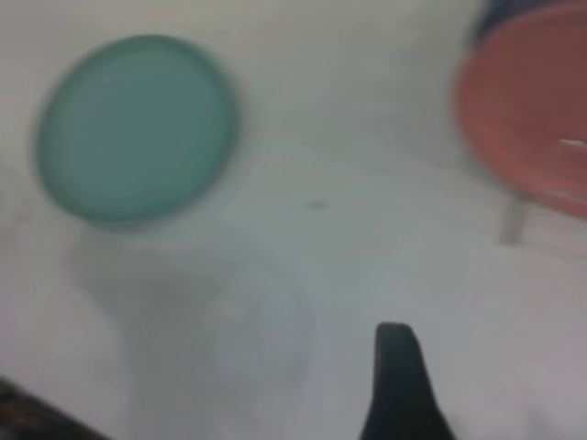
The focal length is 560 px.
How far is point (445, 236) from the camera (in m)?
0.437
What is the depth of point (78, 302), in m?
0.496
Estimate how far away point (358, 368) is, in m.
0.416
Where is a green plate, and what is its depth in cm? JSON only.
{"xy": [138, 128], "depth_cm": 54.2}
